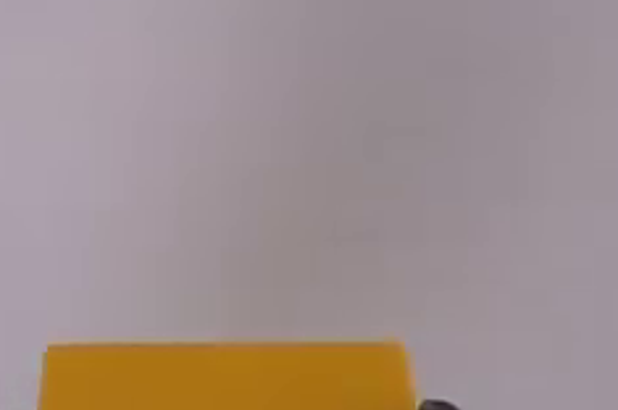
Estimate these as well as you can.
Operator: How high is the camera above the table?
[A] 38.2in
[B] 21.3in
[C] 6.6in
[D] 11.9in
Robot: [C]
